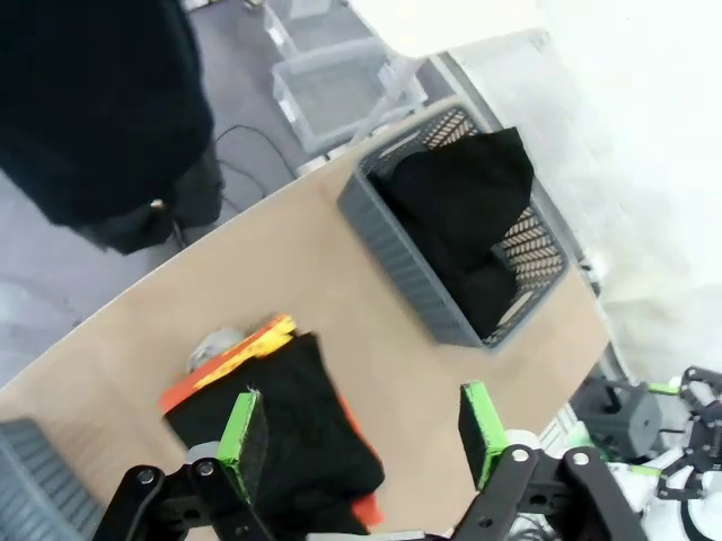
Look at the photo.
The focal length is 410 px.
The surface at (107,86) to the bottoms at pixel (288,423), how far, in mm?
427
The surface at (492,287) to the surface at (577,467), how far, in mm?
467
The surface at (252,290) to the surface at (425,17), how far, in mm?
664
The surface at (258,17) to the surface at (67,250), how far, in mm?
1311
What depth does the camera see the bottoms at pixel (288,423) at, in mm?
429
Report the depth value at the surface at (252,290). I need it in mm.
537
